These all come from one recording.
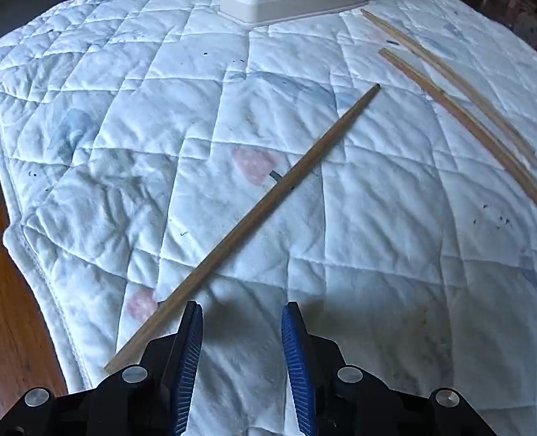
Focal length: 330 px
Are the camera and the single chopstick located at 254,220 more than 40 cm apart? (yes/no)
no

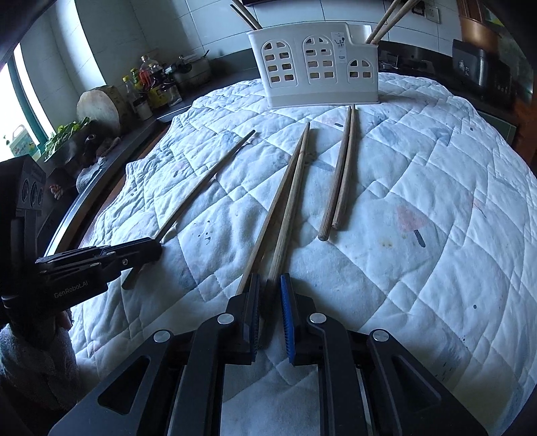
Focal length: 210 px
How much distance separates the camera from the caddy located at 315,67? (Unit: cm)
23.1 cm

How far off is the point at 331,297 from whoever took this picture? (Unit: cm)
11.3 cm

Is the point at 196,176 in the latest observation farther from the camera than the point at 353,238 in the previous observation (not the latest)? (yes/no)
yes

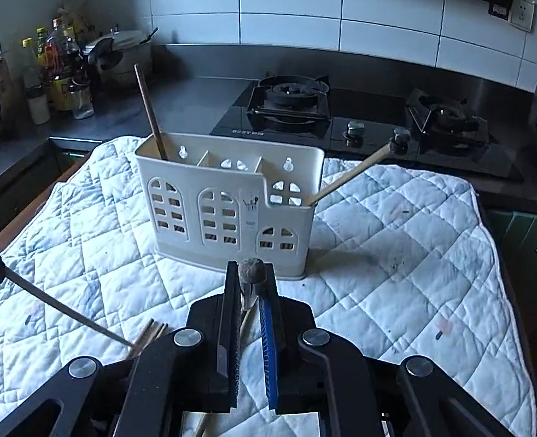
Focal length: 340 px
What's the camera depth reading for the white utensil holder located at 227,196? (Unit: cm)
33.0 cm

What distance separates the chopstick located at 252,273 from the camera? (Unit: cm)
11.6 cm

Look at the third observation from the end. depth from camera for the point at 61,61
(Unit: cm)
24.3 cm

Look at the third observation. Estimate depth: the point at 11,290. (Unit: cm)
34.2 cm

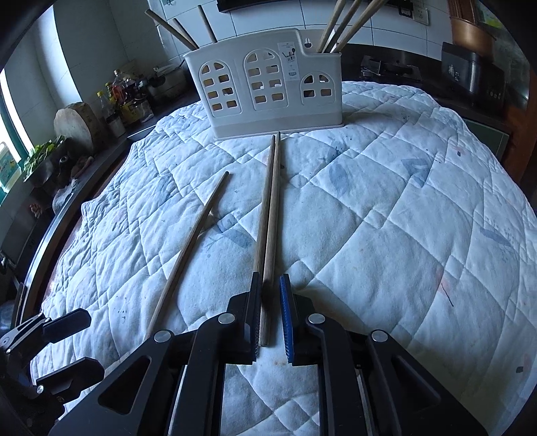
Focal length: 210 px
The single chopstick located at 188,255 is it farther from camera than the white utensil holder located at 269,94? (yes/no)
no

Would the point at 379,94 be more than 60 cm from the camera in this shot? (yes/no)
no

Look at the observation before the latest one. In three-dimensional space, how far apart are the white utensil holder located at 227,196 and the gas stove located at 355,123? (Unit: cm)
50.2 cm

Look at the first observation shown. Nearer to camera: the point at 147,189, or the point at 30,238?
the point at 30,238

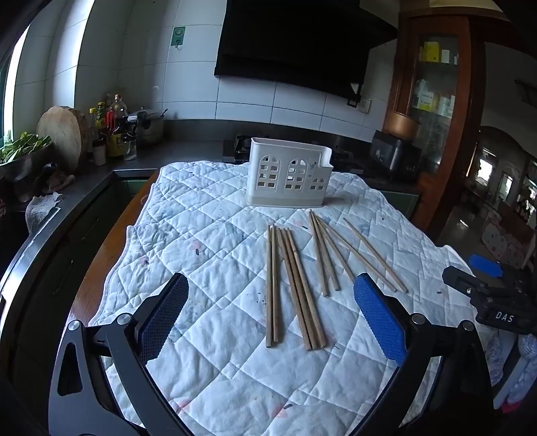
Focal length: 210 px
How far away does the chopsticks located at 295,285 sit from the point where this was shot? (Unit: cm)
28.1 cm

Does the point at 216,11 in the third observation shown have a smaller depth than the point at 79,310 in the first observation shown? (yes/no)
no

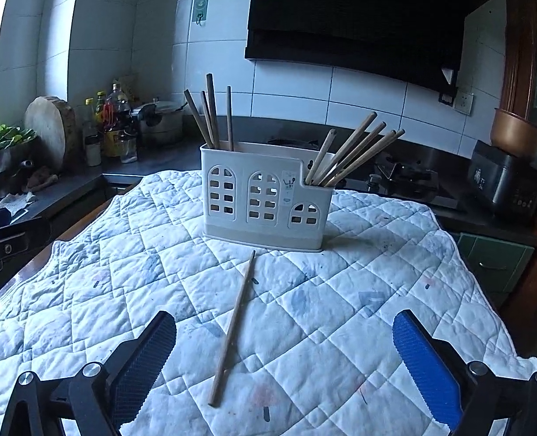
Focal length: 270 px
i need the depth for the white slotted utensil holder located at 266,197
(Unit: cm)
37.7 cm

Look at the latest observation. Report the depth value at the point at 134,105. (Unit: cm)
107.7 cm

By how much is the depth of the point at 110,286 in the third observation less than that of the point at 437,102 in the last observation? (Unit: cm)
58.8 cm

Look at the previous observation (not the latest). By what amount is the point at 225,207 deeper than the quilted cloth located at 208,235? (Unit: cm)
9.1 cm

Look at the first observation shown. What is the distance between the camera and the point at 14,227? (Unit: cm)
12.7 cm

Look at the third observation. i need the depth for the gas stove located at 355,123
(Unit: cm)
72.7 cm

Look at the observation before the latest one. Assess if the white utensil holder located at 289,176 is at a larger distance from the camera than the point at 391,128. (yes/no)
no

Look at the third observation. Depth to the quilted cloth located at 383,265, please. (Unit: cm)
41.2 cm

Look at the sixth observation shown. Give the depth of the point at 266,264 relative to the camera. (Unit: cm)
37.2 cm

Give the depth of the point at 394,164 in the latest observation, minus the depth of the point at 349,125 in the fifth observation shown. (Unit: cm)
-40.0 cm

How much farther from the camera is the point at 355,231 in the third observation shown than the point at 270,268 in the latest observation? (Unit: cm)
9.7 cm

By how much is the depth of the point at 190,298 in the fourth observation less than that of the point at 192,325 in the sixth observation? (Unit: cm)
13.0 cm

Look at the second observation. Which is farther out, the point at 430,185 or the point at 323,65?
the point at 323,65

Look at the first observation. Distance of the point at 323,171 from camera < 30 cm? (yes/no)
yes

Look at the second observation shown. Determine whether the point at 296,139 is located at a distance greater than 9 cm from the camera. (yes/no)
yes

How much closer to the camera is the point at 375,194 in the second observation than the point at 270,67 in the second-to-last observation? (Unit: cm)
76.9 cm

